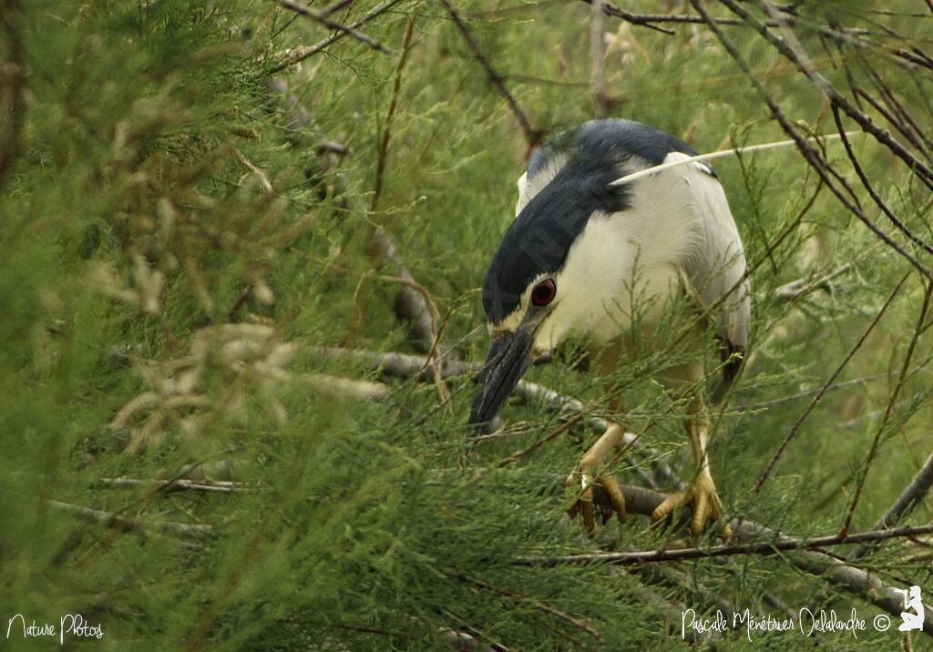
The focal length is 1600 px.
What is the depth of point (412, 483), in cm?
86.8
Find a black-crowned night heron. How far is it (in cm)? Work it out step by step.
Pixel: (616, 281)
Opposite edges: (610, 122), (624, 516)
Size in pixels = sqrt((624 - 610)**2 + (516 - 122)**2) = 394 px
Real size ~ 30.0 cm
Depth = focal length * real size / size in pixels = 1600 * 30.0 / 394 = 121.8 cm
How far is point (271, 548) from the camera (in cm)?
78.1
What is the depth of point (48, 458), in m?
0.743
